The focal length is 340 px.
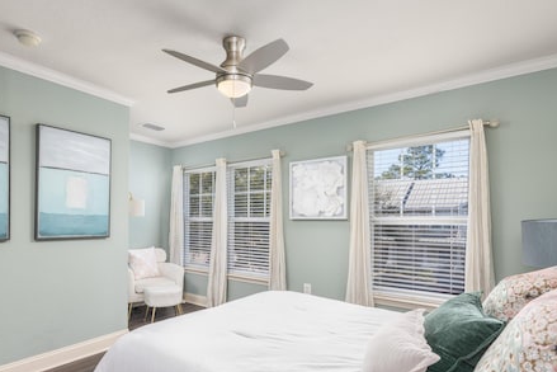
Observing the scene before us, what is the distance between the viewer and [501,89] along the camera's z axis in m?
3.40

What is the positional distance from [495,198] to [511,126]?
0.64m

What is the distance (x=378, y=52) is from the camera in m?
2.95

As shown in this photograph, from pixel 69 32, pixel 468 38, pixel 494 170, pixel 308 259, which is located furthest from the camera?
pixel 308 259

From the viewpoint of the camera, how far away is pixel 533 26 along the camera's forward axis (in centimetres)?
269

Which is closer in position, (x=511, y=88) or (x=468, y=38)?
(x=468, y=38)

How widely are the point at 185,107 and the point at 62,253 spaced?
2110 millimetres

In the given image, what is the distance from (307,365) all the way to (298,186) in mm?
3006

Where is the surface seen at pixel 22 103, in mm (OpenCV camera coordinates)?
(-2243, -720, 2797)

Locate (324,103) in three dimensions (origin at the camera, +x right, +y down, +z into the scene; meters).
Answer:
(0.48, -0.92, 4.11)

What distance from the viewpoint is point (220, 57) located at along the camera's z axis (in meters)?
2.81

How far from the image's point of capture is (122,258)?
140 inches

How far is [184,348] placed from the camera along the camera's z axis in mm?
1541

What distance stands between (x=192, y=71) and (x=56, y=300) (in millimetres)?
2461

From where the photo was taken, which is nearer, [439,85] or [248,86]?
[248,86]

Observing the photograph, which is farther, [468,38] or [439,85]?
[439,85]

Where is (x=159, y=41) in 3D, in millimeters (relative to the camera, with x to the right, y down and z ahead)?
(-900, -1061, 2547)

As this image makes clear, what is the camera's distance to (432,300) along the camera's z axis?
11.5ft

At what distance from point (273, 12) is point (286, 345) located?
2.00m

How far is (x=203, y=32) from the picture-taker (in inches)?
96.5

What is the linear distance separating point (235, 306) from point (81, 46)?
2306mm

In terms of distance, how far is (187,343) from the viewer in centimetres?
160

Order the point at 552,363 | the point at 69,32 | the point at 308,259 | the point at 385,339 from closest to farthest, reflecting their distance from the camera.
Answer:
the point at 552,363
the point at 385,339
the point at 69,32
the point at 308,259
